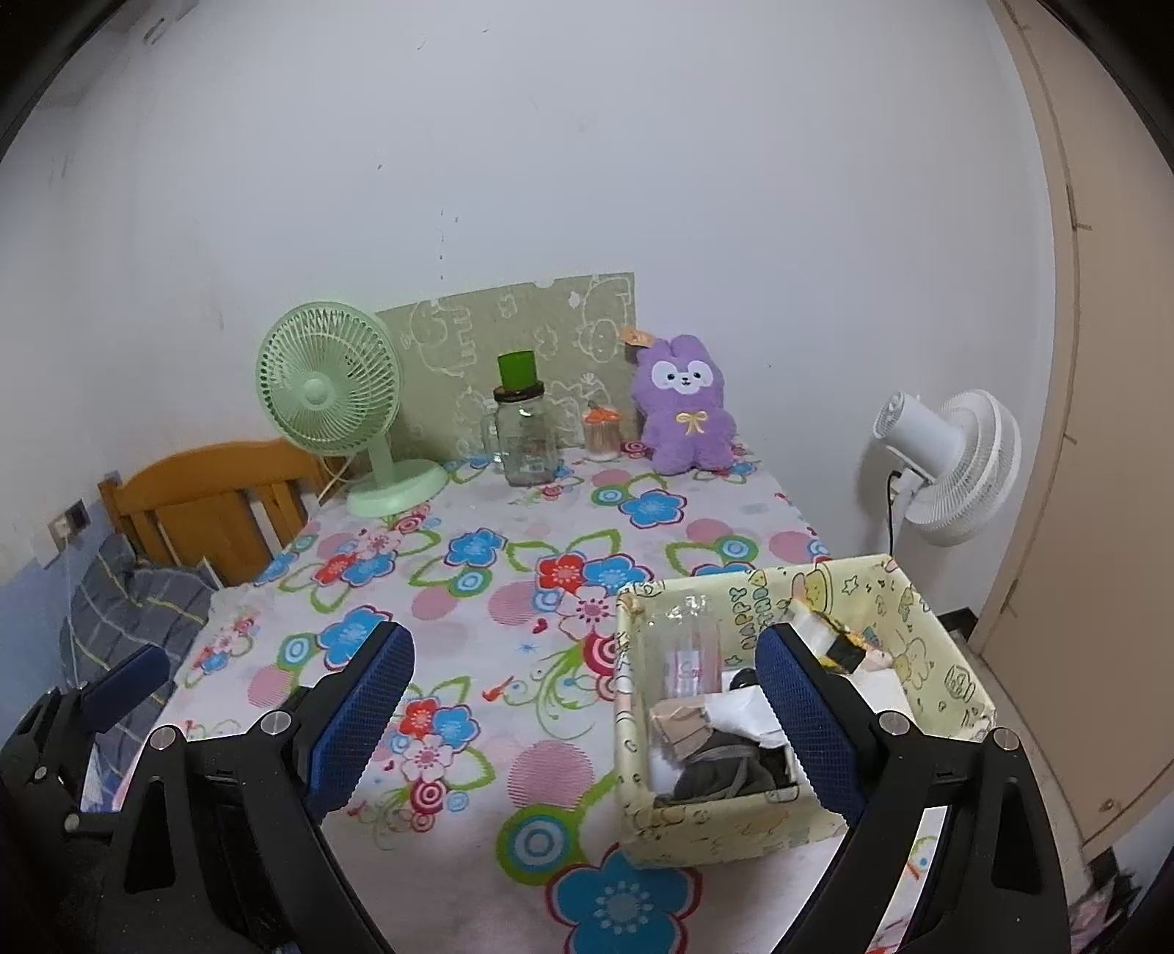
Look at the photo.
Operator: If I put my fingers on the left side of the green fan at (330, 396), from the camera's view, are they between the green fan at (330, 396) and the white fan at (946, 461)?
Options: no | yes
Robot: no
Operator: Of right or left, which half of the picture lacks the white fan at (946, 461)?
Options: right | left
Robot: left
